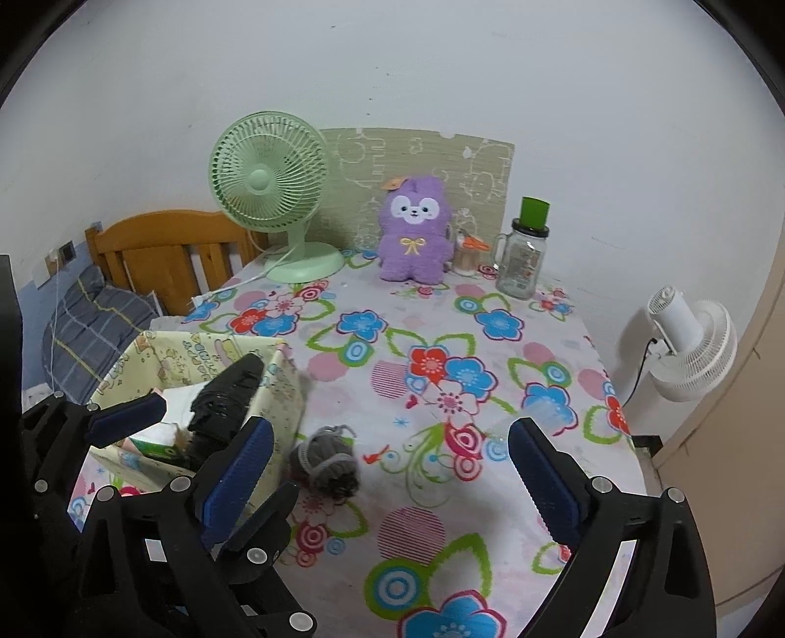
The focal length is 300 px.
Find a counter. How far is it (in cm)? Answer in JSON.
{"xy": [491, 314], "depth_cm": 48.7}
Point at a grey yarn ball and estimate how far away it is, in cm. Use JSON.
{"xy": [327, 462], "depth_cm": 23.6}
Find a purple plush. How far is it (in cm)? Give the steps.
Position in the image: (415, 231)
Opposite edges: (381, 228), (449, 231)
Size in pixels = √((449 - 381)² + (231 - 228)²) = 68 px
True size ≈ 12.8 cm
Depth = focal length × true size / size in pixels = 300 × 12.8 / 68 = 56.5 cm
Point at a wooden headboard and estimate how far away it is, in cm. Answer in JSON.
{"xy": [162, 251], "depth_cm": 72.4}
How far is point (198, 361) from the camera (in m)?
0.277
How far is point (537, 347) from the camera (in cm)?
42.2
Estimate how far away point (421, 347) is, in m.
0.415
